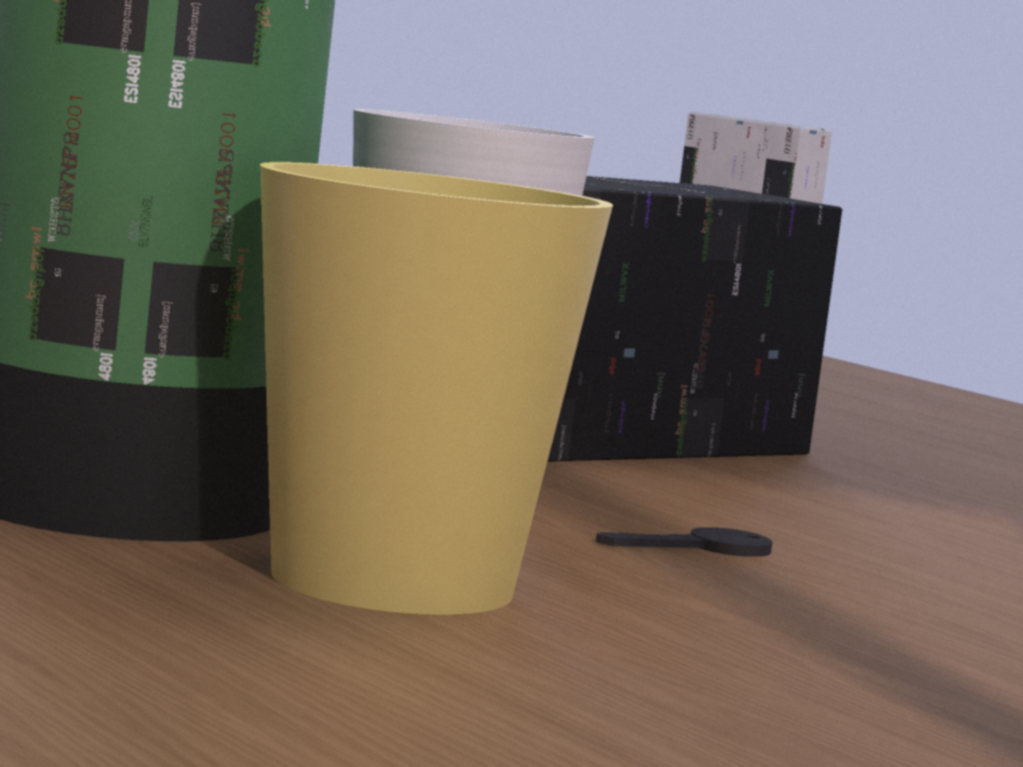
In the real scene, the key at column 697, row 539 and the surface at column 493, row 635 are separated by 5.5 inches, point to point.
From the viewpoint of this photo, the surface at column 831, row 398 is 41.1 inches away.
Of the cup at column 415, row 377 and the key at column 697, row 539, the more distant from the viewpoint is the key.
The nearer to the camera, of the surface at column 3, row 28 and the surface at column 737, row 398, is the surface at column 3, row 28.
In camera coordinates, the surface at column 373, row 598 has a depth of 21.9 inches.
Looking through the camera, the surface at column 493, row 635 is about 21.5 inches away.
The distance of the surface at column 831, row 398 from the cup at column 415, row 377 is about 20.8 inches.
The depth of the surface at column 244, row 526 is 24.4 inches.
